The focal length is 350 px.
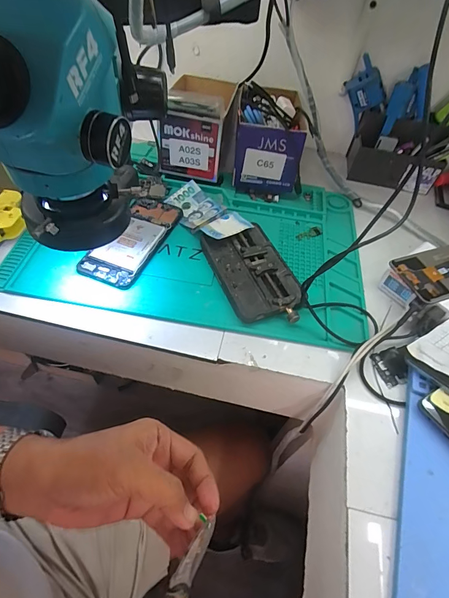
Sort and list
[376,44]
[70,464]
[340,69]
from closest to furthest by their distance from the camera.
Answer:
1. [70,464]
2. [376,44]
3. [340,69]

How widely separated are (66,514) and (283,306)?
281 mm

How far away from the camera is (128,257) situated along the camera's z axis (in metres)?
0.435

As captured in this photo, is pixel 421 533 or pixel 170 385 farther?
pixel 170 385

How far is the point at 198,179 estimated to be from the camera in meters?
0.540

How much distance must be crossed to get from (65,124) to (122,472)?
0.733 feet

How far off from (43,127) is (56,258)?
0.885 feet

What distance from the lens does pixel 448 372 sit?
0.343 meters

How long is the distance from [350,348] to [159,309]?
0.223 meters

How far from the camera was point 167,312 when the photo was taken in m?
0.403

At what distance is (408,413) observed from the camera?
35.0 cm

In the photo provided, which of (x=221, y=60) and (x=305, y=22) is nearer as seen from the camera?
(x=305, y=22)

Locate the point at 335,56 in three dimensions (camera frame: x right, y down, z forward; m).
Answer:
(0.179, -0.391, 0.558)

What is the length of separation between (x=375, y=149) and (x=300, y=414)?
0.438m

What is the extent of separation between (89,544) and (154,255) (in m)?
0.360

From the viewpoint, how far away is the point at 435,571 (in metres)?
0.274

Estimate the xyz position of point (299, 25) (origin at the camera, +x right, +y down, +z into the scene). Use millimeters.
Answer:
(113, -415, 525)

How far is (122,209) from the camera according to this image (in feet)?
1.054

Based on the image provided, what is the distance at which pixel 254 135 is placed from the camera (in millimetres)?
483

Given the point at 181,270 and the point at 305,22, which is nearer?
the point at 181,270

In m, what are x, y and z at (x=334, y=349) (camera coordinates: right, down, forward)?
(0.125, 0.058, 0.395)

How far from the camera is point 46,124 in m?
0.187

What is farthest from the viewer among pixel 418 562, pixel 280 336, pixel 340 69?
pixel 340 69
